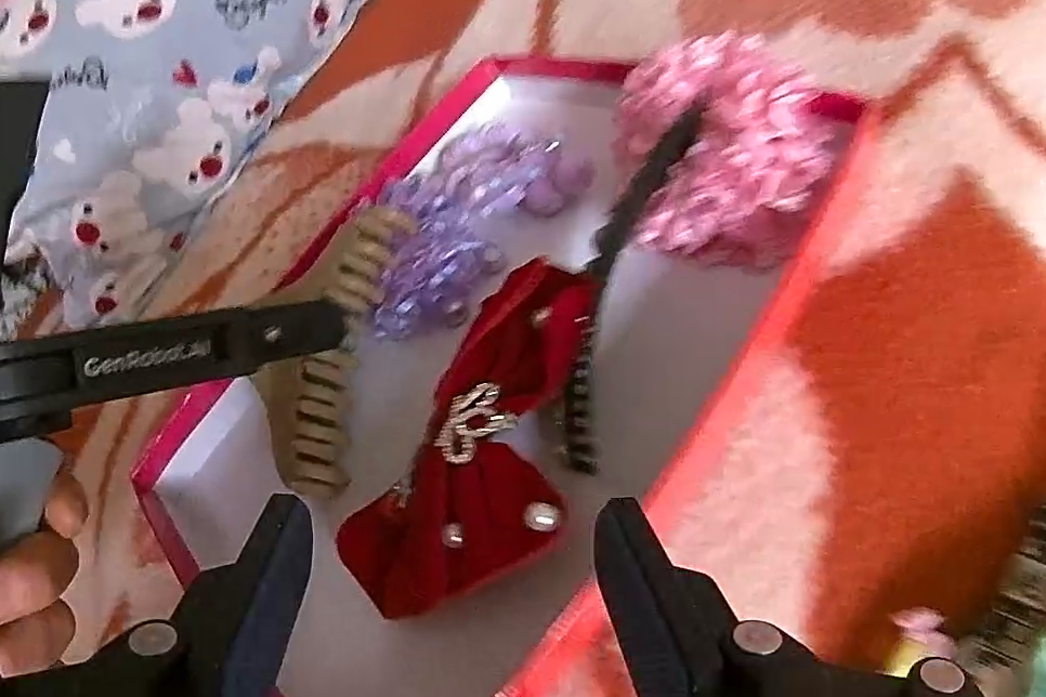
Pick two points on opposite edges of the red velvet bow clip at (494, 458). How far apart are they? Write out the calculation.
Physical size ≈ 11.8 cm
Edge pixels: (394, 618), (594, 301)
Apparent size = sqrt((594 - 394)^2 + (618 - 301)^2) = 375 px
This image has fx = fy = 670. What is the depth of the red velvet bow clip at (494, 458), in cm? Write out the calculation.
Depth = focal length * physical size / apparent size = 670 * 11.8 / 375 = 21.1 cm
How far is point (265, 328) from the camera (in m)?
0.201
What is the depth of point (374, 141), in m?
0.404
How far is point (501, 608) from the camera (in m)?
0.191
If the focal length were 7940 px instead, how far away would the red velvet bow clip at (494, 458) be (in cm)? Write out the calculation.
Depth = focal length * physical size / apparent size = 7940 * 11.8 / 375 = 249.8 cm
